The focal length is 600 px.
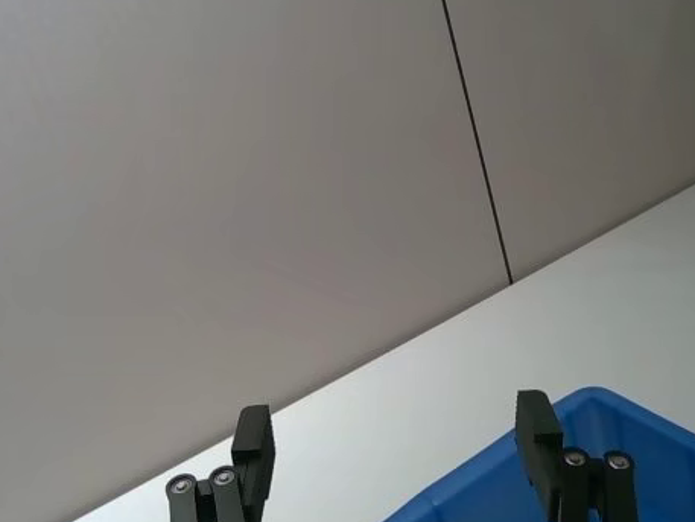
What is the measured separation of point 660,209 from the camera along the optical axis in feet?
2.314

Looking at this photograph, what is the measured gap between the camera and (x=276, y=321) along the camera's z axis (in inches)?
21.41

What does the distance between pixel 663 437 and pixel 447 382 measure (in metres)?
0.228

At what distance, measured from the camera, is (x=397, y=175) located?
567 mm

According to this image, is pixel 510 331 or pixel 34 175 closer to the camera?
pixel 34 175

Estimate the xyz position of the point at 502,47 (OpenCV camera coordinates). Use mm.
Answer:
(157, -215, 586)

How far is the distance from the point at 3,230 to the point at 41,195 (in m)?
0.035

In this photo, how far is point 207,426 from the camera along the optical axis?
0.536m

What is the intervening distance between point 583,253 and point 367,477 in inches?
14.49

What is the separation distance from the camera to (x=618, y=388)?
46.0 cm

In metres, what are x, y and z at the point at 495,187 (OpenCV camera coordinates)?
(0.154, -0.076, 0.619)

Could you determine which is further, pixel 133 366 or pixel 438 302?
pixel 438 302

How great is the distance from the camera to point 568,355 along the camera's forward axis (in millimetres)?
514

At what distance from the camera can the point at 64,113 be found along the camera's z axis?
17.21 inches

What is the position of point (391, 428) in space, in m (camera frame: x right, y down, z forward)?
(0.036, 0.134, 0.494)

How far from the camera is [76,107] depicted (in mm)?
440

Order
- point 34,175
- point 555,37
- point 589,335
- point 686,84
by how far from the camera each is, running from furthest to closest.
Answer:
1. point 686,84
2. point 555,37
3. point 589,335
4. point 34,175

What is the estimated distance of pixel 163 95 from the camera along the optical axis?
1.522 ft

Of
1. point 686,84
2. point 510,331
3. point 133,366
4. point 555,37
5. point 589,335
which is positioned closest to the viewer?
point 133,366

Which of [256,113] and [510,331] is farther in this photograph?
[510,331]

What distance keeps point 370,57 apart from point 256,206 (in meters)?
0.170

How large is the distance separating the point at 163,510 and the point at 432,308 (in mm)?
305

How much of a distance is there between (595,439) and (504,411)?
0.397ft
